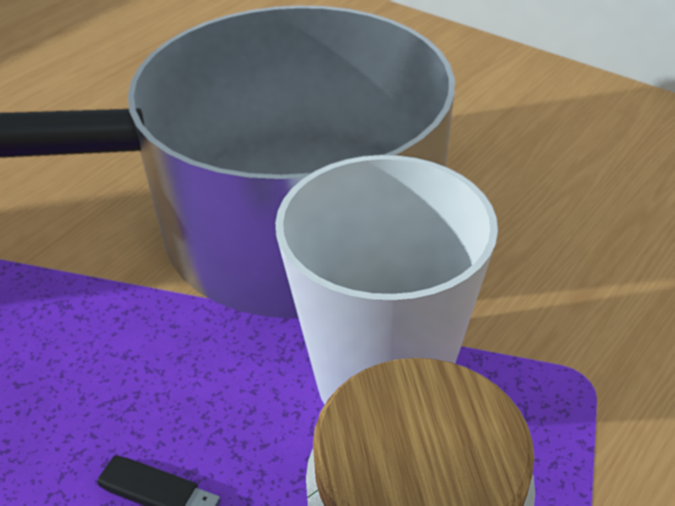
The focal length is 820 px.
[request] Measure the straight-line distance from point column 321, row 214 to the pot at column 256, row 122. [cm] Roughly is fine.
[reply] 19 cm
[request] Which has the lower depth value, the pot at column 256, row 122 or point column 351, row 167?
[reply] point column 351, row 167
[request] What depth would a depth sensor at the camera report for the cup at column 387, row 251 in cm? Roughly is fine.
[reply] 39 cm
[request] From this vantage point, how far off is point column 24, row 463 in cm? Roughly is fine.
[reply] 37 cm
